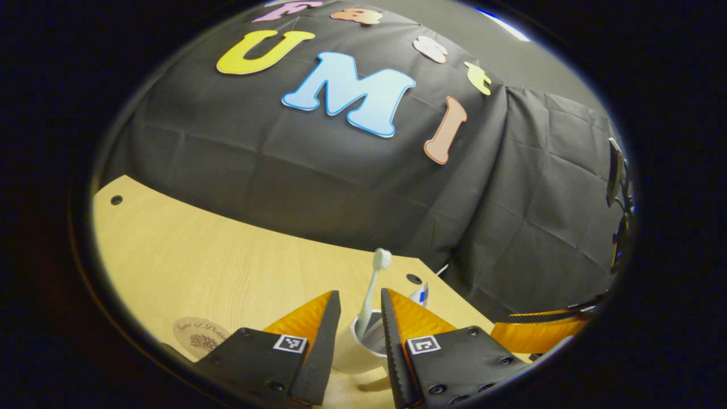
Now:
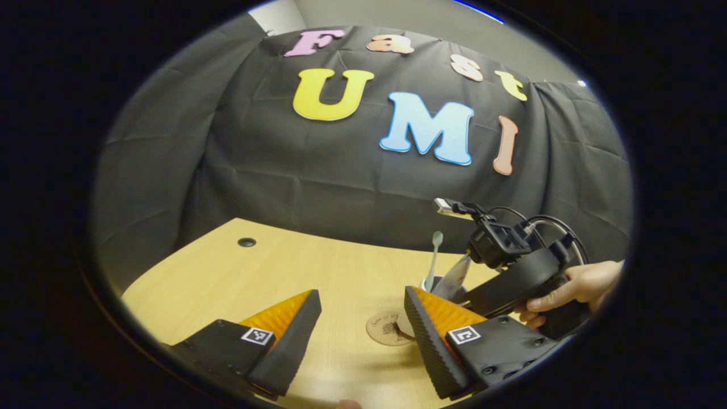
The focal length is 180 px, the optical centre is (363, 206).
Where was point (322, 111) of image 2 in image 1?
[239, 65]
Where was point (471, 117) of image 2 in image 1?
[410, 88]
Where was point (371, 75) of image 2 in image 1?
[312, 36]
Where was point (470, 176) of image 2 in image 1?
[389, 153]
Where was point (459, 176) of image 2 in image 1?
[374, 149]
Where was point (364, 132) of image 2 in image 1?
[273, 87]
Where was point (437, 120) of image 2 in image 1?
[364, 83]
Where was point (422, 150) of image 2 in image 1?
[332, 111]
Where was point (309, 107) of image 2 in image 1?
[230, 61]
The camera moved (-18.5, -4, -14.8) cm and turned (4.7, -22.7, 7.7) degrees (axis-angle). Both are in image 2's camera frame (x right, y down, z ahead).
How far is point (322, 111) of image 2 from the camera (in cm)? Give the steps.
Same point in image 1: (239, 65)
Lens distortion: too large to triangulate
Estimated depth ≈ 68.5 cm
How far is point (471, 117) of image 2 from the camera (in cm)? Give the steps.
Same point in image 1: (410, 88)
Lens distortion: too large to triangulate
Estimated depth ≈ 64.3 cm
